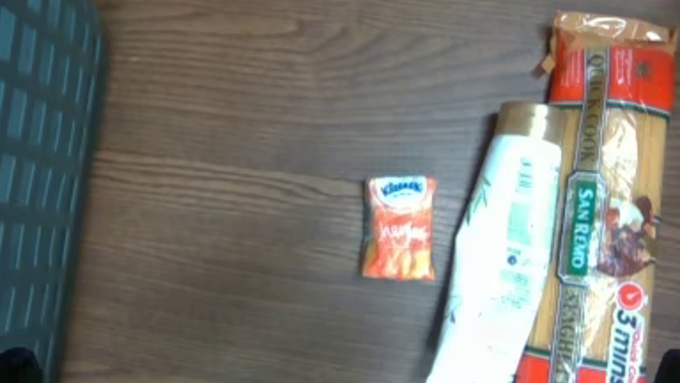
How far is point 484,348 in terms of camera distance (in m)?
0.392

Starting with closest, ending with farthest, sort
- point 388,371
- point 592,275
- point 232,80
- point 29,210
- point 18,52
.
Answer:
point 18,52
point 29,210
point 592,275
point 388,371
point 232,80

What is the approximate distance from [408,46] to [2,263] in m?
0.317

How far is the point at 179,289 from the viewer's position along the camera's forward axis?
440mm

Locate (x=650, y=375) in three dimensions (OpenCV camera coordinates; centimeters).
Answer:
(22.5, 13.3, 41.7)

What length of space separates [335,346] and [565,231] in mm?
185

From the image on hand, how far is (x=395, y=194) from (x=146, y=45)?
0.236 metres

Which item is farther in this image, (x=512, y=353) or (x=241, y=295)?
(x=241, y=295)

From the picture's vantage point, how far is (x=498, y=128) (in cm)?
41.7

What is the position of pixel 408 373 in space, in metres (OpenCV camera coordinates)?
(0.050, 0.133, 0.426)

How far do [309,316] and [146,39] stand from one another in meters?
0.256

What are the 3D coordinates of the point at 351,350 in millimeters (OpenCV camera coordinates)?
(9, 117, 429)

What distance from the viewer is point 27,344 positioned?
371 mm

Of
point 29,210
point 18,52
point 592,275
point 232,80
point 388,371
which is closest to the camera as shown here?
point 18,52

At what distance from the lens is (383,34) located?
0.455 metres

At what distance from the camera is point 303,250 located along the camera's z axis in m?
0.439

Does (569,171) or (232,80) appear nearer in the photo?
(569,171)

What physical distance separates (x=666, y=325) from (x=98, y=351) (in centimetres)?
42.4

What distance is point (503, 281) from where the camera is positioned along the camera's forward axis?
0.399 meters

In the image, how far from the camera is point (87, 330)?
0.440m

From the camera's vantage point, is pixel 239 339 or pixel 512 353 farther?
pixel 239 339

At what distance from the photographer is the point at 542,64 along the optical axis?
1.447ft

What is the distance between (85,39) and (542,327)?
37.7 centimetres
